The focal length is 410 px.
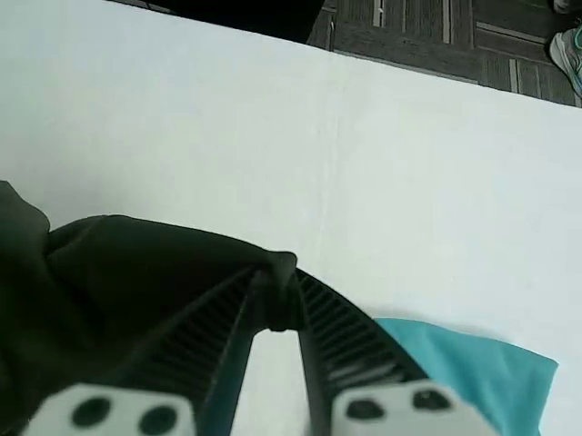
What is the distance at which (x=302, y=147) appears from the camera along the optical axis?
12.54 inches

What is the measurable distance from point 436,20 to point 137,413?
1556 millimetres

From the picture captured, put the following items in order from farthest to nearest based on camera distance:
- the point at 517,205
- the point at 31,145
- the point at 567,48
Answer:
the point at 567,48 → the point at 517,205 → the point at 31,145

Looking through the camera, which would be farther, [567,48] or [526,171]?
[567,48]

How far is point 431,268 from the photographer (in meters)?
0.311

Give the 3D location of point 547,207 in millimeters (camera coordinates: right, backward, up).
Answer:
(210, -348, 9)

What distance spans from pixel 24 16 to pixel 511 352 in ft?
1.404

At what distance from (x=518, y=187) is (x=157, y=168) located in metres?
0.291

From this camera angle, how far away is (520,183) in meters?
0.349

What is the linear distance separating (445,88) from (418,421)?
1.125 ft

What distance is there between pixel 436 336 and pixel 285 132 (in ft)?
0.606

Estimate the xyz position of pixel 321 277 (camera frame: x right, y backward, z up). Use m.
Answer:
(0.016, -0.292, -0.042)

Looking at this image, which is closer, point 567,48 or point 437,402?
point 437,402

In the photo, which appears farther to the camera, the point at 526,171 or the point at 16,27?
the point at 526,171

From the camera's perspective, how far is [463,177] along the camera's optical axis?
340 mm

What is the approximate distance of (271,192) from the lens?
0.995 ft

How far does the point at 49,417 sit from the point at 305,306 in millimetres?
63

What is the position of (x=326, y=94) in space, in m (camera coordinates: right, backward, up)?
(0.023, -0.336, 0.102)

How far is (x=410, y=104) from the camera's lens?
0.350 m

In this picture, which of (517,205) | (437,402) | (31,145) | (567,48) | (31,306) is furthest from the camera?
(567,48)

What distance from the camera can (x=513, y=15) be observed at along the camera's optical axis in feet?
4.791

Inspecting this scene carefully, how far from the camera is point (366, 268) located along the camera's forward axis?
301 mm

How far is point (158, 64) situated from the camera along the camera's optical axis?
314 mm
